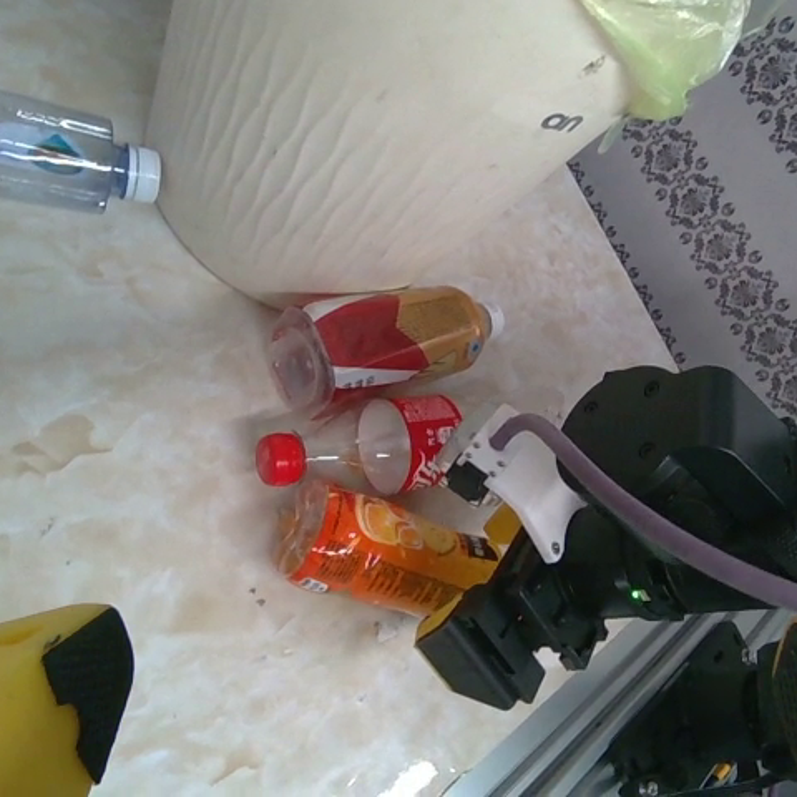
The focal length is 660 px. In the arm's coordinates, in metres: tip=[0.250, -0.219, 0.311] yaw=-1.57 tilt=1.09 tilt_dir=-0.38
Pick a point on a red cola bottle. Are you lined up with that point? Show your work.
Red cola bottle: at (376, 445)
Where the gripper would land if lowered straight down: (91, 726)
Gap right in the image ≈ 0.116 m
Gap up in the image ≈ 0.160 m
Image right, in the arm's axes = (cos(yaw), sin(yaw)) = (cos(-1.57), sin(-1.57)) = (0.001, -1.000)
Image up, in the arm's axes = (-sin(yaw), cos(yaw)) = (1.000, 0.001)
Move = gap right × image right + gap up × image up = 0.116 × (0.001, -1.000) + 0.160 × (1.000, 0.001) = (0.160, -0.116) m
New position = tip + move = (0.250, -0.219) + (0.160, -0.116) = (0.410, -0.335) m
Distance to move = √(0.160² + (-0.116)²) = 0.198 m
Lined up (within 0.02 m)? 0.198 ≥ 0.02, so no
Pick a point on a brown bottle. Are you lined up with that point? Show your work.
Brown bottle: at (384, 341)
Where the gripper would land if lowered straight down: (91, 726)
Gap right in the image ≈ 0.104 m
Gap up in the image ≈ 0.220 m
Image right, in the arm's axes = (cos(yaw), sin(yaw)) = (cos(-1.57), sin(-1.57)) = (0.001, -1.000)
Image up, in the arm's axes = (-sin(yaw), cos(yaw)) = (1.000, 0.001)
Move = gap right × image right + gap up × image up = 0.104 × (0.001, -1.000) + 0.220 × (1.000, 0.001) = (0.220, -0.104) m
New position = tip + move = (0.250, -0.219) + (0.220, -0.104) = (0.470, -0.323) m
Distance to move = √(0.220² + (-0.104)²) = 0.243 m
Lined up (within 0.02 m)? 0.243 ≥ 0.02, so no
